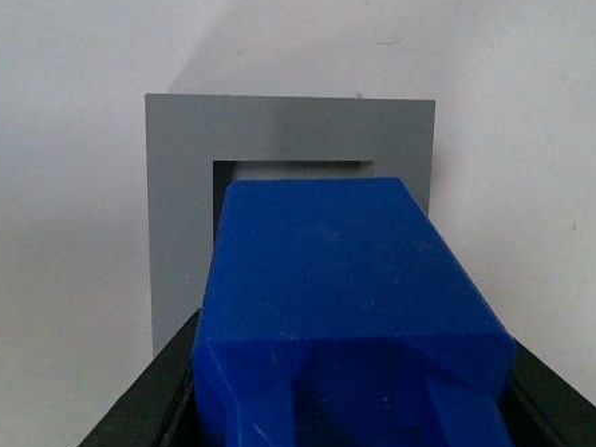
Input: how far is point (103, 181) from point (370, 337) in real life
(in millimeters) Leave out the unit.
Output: 189
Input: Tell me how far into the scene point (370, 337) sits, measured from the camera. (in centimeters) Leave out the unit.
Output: 7.2
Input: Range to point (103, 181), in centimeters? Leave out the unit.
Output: 23.2
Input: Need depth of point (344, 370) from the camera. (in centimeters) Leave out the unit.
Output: 7.2
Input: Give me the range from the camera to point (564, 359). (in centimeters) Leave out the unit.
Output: 29.9
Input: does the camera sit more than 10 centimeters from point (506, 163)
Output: yes
